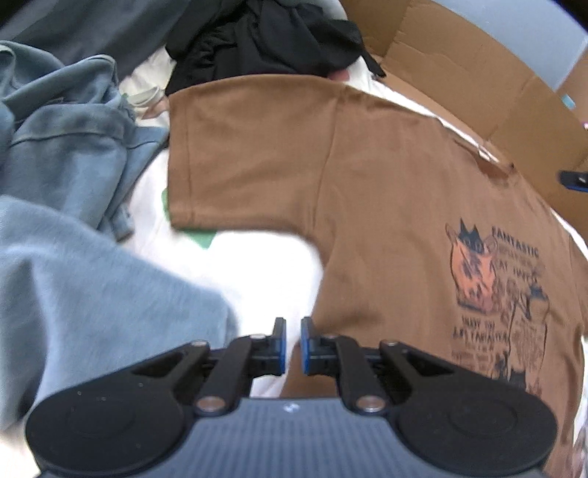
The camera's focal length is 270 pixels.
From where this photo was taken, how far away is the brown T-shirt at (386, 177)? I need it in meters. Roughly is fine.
It's roughly 0.28 meters from the lens.
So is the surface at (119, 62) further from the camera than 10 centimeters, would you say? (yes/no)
yes
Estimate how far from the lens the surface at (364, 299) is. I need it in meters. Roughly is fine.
Depth: 0.21 meters.
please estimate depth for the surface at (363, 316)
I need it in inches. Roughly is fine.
8 inches, roughly.
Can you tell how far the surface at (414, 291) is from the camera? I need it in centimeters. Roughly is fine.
Approximately 23 centimeters.
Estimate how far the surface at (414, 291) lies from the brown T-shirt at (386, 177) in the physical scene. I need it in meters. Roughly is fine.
Estimated: 0.13 meters.
